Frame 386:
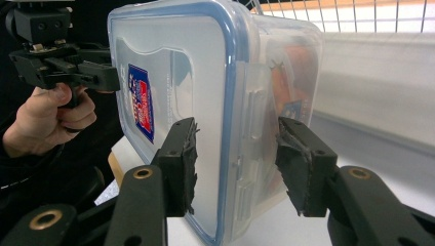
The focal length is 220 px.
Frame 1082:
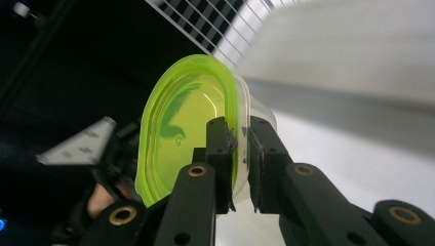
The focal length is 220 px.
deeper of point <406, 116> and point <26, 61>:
point <26, 61>
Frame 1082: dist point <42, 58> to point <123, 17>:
38.6 cm
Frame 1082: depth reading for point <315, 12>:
32.7 cm
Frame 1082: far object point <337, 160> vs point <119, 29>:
point <119, 29>
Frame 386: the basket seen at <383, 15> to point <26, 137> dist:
53.0 cm
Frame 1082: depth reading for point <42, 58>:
93.8 cm
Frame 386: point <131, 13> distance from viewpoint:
18.3 cm
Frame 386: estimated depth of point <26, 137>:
28.1 cm
